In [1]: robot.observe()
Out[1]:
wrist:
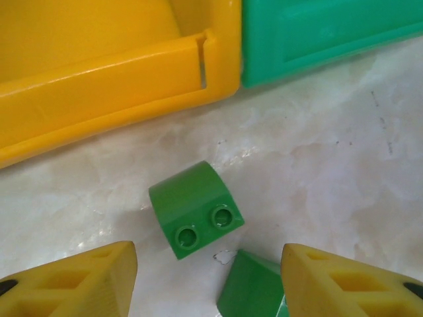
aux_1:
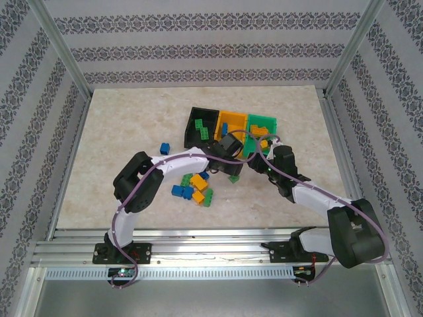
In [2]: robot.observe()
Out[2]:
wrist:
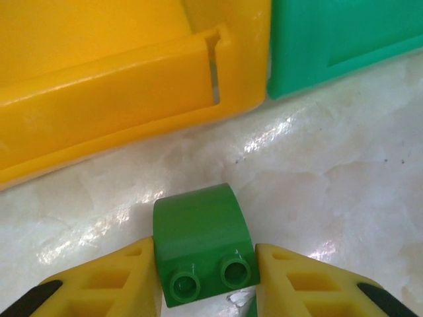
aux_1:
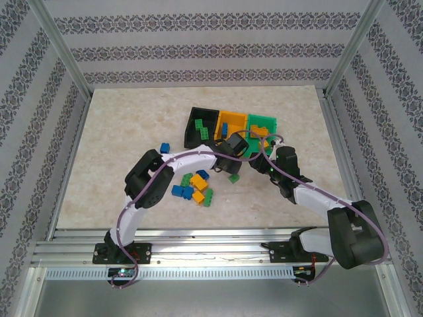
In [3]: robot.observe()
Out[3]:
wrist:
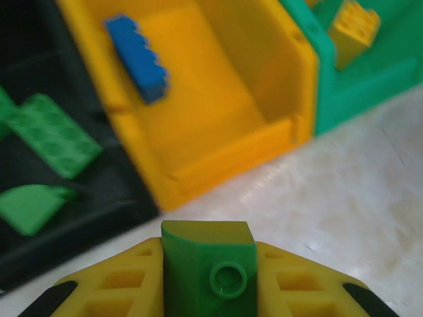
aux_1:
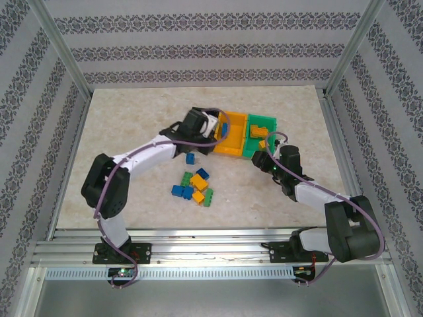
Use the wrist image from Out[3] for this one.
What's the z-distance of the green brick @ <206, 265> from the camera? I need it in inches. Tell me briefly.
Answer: That's 2.8 inches.
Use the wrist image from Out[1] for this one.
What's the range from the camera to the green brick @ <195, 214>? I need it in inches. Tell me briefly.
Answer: Depth: 4.2 inches.
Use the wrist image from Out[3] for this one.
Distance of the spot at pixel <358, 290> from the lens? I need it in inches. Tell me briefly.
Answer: The spot at pixel <358, 290> sits about 2.4 inches away.
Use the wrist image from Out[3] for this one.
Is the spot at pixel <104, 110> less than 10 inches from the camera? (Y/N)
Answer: Y
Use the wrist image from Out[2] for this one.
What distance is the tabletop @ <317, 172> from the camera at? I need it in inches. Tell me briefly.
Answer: I'd say 4.5 inches.
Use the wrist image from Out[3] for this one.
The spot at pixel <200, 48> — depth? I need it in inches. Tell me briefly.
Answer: I'd estimate 9.2 inches.
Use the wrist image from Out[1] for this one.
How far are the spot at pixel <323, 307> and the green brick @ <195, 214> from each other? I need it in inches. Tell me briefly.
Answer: It comes to 2.2 inches.
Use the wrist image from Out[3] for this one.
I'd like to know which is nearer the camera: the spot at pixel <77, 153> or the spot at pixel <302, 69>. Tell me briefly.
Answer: The spot at pixel <302, 69> is nearer.
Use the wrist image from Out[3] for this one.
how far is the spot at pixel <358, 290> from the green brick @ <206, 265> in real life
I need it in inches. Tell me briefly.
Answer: 1.5 inches
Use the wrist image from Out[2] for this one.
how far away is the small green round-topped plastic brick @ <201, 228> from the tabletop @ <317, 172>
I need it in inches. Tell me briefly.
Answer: Looks like 2.4 inches.
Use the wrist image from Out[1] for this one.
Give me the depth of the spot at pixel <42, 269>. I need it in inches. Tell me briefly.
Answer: Roughly 2.7 inches from the viewpoint.
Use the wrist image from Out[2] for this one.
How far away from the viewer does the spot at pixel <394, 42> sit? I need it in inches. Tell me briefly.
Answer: Depth: 3.1 inches.
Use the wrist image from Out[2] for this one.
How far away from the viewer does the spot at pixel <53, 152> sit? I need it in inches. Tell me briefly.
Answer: 2.9 inches, roughly.
